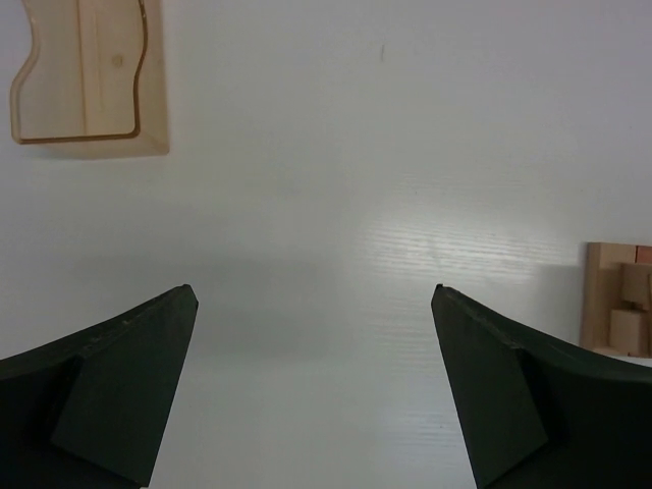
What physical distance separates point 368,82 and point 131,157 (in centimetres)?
19.8

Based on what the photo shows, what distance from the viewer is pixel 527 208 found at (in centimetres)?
32.5

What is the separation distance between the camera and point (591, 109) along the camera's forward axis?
1.072ft

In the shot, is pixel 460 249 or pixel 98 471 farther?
pixel 460 249

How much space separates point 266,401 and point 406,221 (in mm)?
183

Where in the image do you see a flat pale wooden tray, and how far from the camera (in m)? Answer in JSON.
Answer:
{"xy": [90, 72], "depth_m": 0.312}

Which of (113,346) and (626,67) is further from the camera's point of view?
(626,67)

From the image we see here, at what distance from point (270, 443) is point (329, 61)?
310 mm

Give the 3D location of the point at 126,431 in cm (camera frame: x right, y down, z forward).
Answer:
(-5.1, 4.7, 9.9)

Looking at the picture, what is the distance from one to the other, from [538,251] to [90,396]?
0.328 m

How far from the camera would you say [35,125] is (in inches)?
10.27

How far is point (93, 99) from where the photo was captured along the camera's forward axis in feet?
1.023

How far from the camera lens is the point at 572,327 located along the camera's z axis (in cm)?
32.5

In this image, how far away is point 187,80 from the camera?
31.6 centimetres

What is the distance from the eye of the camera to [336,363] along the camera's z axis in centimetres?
31.9

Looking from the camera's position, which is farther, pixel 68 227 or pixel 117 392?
pixel 68 227

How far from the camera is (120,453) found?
0.317ft

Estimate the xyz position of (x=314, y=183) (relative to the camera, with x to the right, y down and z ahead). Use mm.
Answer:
(-12, -49, 319)
